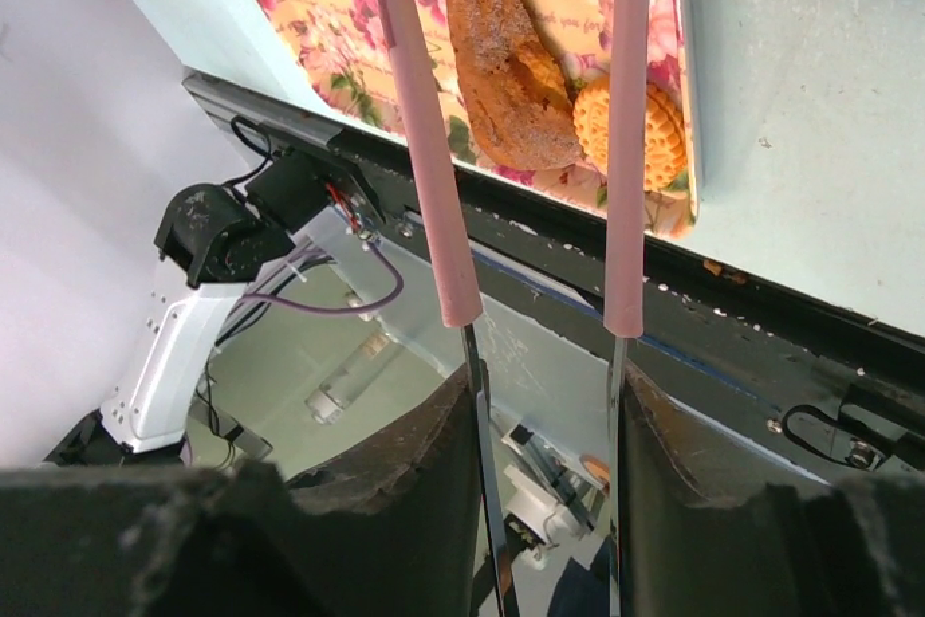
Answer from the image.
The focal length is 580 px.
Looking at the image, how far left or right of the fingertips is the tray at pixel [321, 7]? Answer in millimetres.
Should be 128 millimetres to the left.
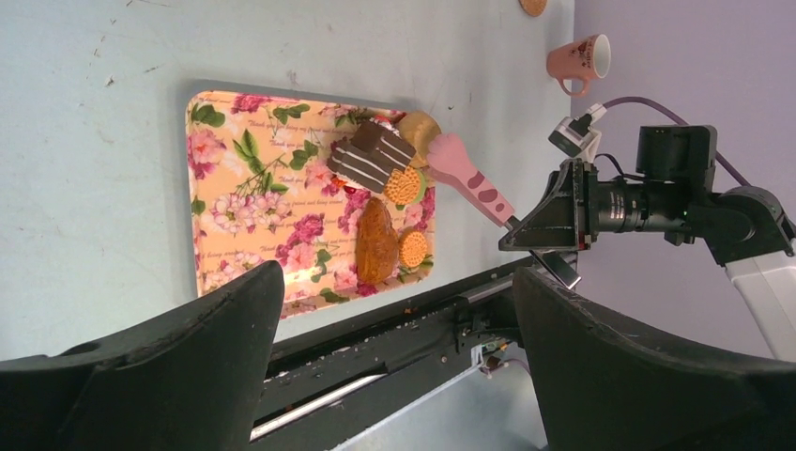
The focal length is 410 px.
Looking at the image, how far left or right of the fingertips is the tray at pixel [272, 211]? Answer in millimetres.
Should be 122 millimetres to the left.
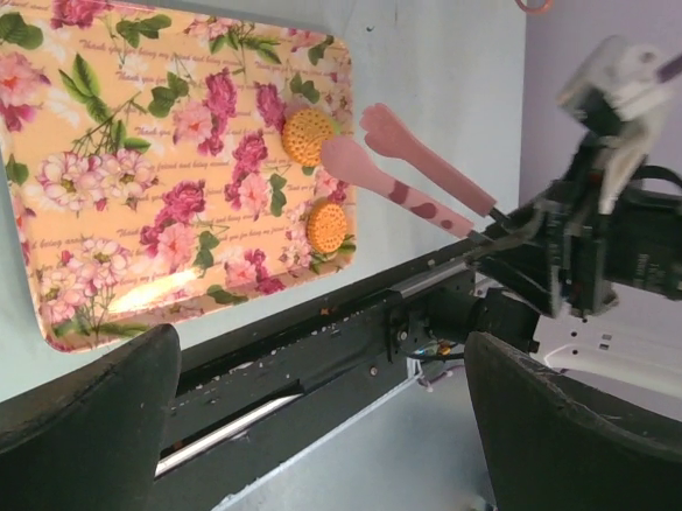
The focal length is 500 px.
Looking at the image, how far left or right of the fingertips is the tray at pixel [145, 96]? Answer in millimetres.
Should be 119 millimetres to the left.
